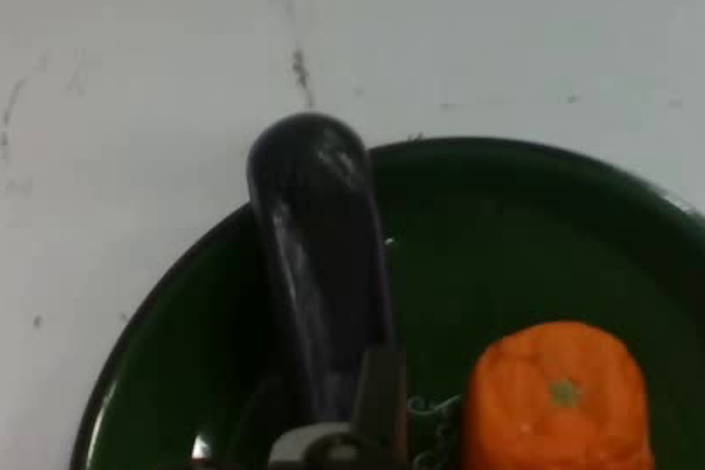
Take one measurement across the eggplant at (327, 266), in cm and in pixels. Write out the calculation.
Real span ~ 3.3 cm
Endpoints: (273, 276), (385, 256)
Span in pixels = sqrt((385 - 273)**2 + (276 - 256)**2) = 114 px
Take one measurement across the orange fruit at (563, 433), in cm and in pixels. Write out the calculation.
Real span ~ 5.0 cm
Endpoints: (465, 433), (648, 433)
Span in pixels = 648 - 465 = 183 px
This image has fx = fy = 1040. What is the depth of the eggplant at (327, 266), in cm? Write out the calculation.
Distance from the camera = focal length * real span / span in pixels = 1040 * 3.3 / 114 = 30.1 cm
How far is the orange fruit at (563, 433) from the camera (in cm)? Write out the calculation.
Distance from the camera = focal length * real span / span in pixels = 1040 * 5.0 / 183 = 28.4 cm
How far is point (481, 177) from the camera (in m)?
0.356
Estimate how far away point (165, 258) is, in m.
0.374
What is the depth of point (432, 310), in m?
0.353
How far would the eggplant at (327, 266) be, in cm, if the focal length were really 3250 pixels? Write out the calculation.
Distance from the camera = focal length * real span / span in pixels = 3250 * 3.3 / 114 = 94.1 cm
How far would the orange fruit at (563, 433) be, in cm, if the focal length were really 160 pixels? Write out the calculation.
Distance from the camera = focal length * real span / span in pixels = 160 * 5.0 / 183 = 4.4 cm
